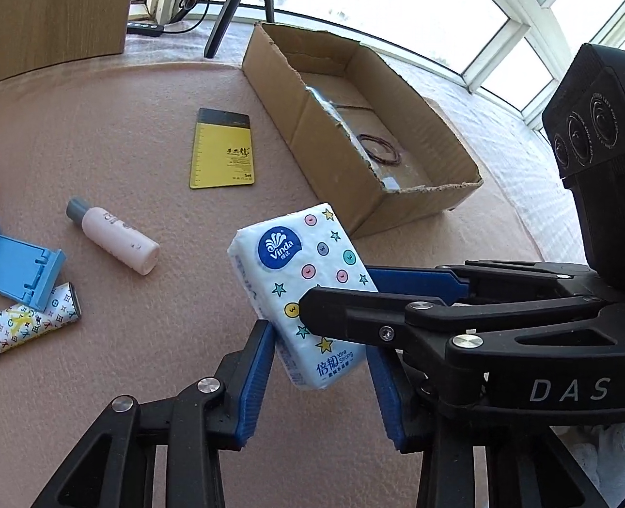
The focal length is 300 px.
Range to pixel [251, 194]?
The camera is 24.1 cm from pixel [251, 194].
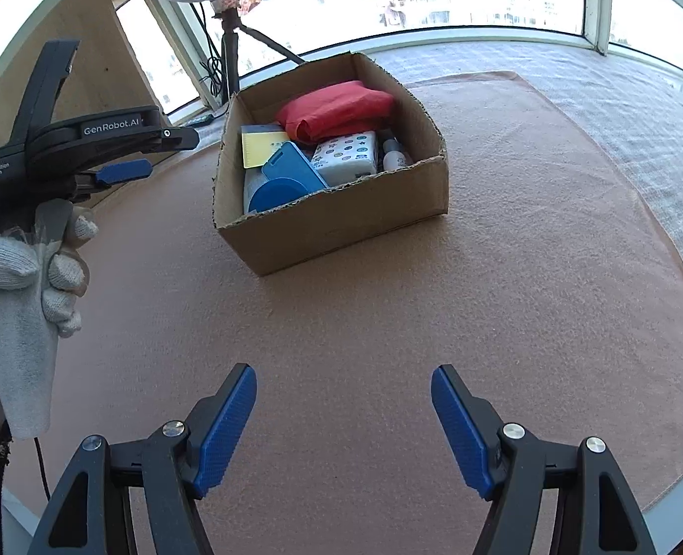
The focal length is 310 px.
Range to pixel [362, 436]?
The camera is 16.4 cm from pixel [362, 436].
